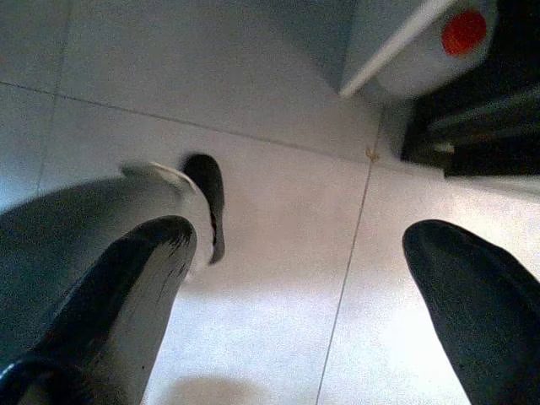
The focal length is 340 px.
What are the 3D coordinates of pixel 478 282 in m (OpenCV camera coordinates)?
(0.043, 0.017, 0.070)

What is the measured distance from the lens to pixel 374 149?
0.594 meters

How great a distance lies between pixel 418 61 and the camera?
1.410 ft

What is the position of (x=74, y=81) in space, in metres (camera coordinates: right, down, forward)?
(-0.321, -0.193, 0.560)

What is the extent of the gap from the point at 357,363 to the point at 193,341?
12.26 inches

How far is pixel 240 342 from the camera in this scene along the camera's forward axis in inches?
24.92

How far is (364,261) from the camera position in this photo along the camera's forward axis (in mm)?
622

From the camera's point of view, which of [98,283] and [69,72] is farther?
[69,72]

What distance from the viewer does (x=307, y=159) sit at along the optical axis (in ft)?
1.944

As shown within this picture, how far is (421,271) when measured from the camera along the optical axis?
9.5cm

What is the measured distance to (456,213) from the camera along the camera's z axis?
613mm

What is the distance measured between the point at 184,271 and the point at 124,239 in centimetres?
3.1

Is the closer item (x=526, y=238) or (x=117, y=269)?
(x=117, y=269)

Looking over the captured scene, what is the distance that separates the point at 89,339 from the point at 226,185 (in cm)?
53.9

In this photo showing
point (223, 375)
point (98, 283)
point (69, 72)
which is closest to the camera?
point (98, 283)

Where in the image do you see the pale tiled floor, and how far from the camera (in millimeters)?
[270,117], 579 millimeters

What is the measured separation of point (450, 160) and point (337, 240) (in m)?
0.233

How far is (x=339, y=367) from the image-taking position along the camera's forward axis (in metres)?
0.649
